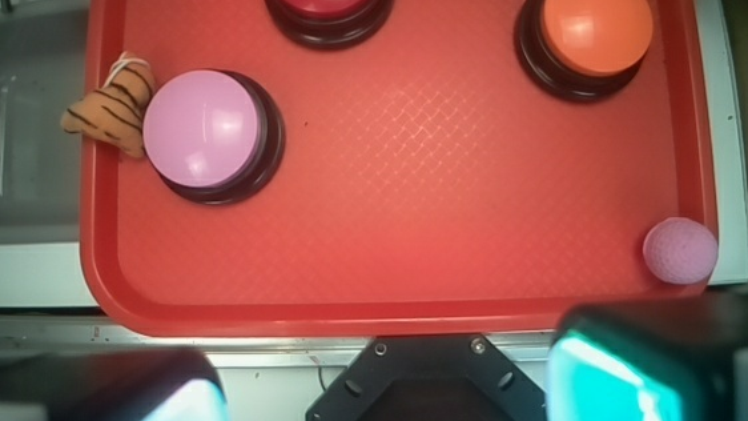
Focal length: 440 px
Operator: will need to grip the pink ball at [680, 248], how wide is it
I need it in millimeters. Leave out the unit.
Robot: 45
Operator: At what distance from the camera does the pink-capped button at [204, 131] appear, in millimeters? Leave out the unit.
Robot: 251
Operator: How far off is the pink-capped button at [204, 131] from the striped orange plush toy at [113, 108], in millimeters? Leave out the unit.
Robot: 57
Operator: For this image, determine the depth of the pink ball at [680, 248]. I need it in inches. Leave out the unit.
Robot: 10.3
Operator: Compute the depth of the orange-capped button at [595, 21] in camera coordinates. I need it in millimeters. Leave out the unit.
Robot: 256
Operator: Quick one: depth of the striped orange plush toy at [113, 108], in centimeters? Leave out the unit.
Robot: 25.1
